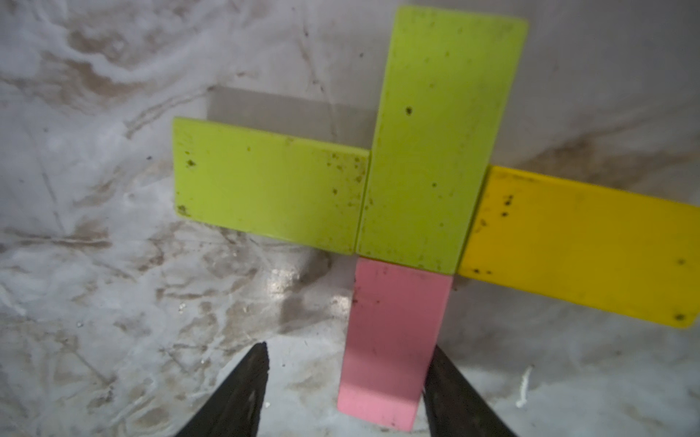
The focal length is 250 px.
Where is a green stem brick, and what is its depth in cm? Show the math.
Location: (443, 140)
Edges: (375, 127), (492, 149)
Size in the image = sqrt((492 - 375)^2 + (149 - 127)^2) = 119 px
Physical size ≈ 2.9 cm
Distance from the camera = focal length * physical size / size in the image = 250 * 2.9 / 119 = 6.1 cm
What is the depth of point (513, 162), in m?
0.073
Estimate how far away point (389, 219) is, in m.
0.069
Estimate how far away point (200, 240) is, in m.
0.099
